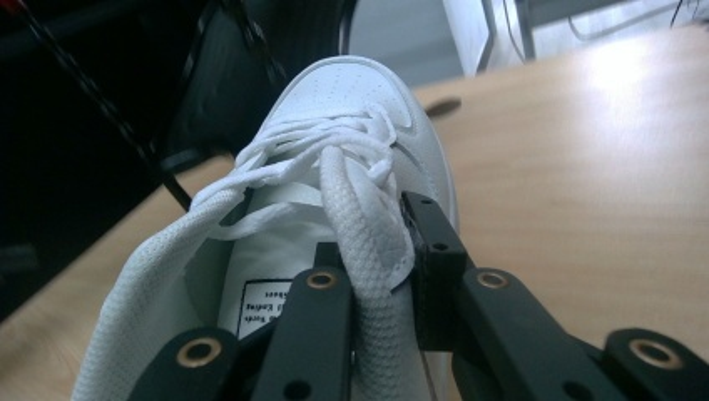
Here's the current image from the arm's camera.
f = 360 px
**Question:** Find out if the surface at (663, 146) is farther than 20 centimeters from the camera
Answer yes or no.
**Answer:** Yes

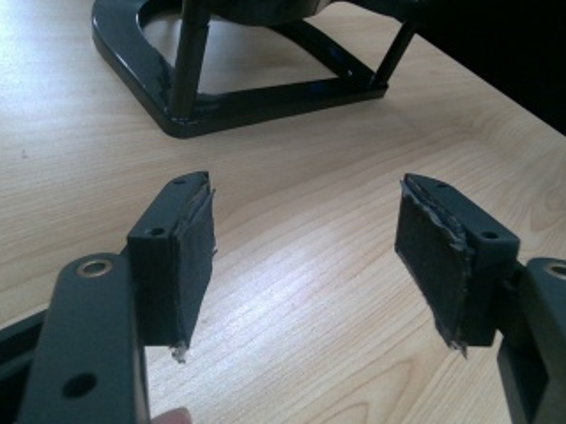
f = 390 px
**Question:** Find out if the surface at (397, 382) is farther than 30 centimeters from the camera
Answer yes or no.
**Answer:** No

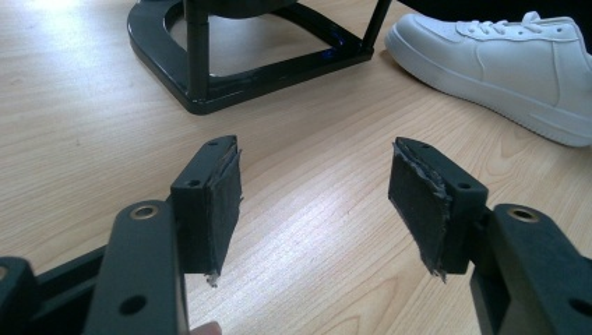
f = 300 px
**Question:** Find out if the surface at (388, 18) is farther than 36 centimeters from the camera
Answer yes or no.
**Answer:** Yes

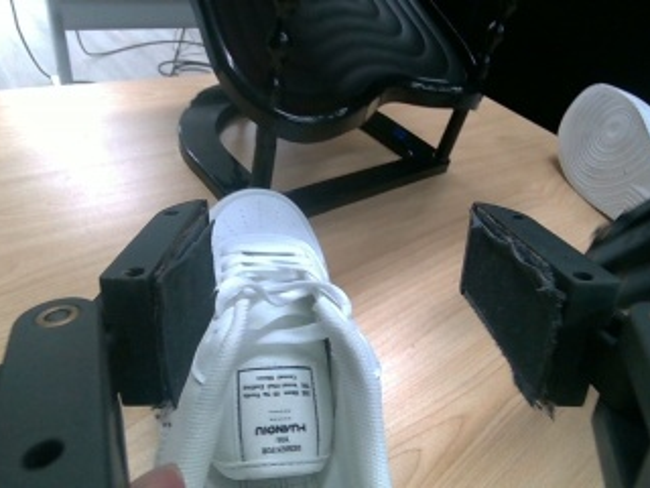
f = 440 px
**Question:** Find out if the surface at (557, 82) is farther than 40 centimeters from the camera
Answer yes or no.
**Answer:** Yes

